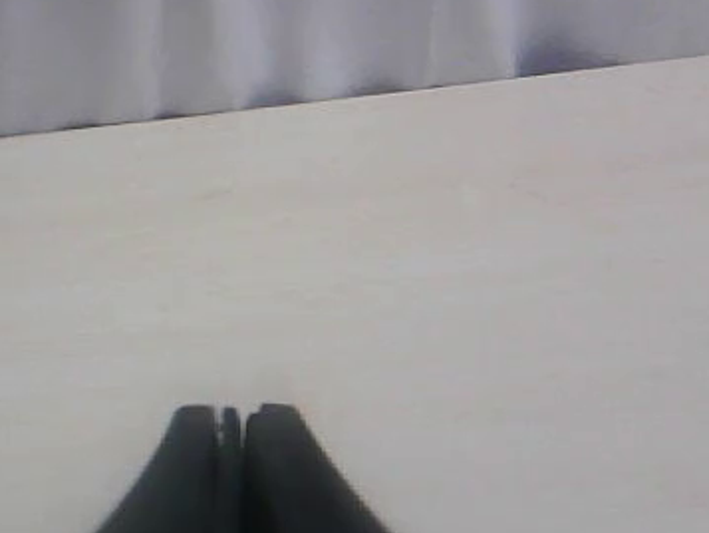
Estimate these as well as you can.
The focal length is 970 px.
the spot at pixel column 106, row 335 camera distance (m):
0.474
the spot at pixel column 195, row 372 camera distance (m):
0.449
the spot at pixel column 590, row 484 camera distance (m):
0.386
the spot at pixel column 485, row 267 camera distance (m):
0.511
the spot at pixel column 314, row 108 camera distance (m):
0.689
